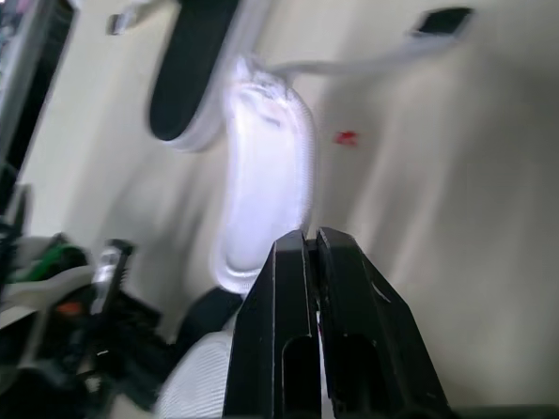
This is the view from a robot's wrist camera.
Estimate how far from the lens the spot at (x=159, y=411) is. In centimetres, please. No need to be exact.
About 17 cm from the camera.
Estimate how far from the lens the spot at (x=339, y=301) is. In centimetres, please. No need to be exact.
About 7 cm from the camera.
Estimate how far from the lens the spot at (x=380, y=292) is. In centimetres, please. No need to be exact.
About 7 cm from the camera.
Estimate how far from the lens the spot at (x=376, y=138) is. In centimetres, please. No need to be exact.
About 16 cm from the camera.
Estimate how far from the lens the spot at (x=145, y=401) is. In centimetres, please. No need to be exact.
About 18 cm from the camera.
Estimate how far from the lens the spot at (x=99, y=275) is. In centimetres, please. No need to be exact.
About 19 cm from the camera.
